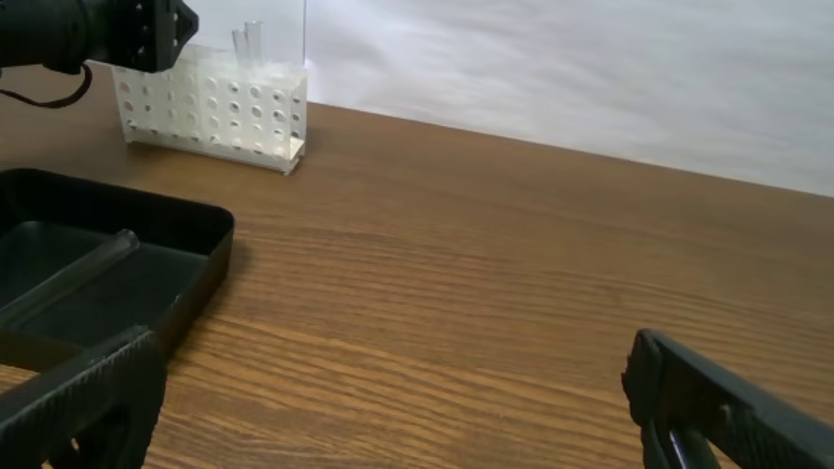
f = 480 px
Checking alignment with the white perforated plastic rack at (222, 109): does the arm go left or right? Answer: left
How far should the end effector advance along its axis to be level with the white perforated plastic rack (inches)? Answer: 15.0 in
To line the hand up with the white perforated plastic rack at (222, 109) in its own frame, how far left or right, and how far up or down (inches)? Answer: left 6.8 in, down 2.4 in
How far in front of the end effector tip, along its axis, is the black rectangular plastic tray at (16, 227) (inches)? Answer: 9.2 in
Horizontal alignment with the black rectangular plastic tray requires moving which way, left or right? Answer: left
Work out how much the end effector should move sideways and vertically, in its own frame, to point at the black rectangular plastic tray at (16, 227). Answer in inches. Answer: left 11.4 in, down 4.3 in
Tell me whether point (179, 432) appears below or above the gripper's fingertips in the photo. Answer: below
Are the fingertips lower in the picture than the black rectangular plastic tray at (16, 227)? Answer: yes
